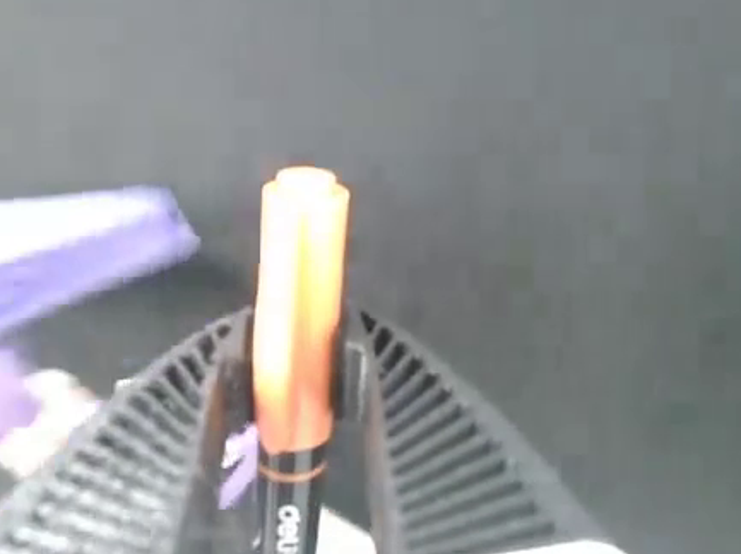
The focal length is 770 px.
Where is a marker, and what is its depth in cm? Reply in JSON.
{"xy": [291, 346], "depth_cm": 12.8}
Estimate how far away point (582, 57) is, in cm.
29.5
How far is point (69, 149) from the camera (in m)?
0.325
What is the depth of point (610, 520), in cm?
25.5
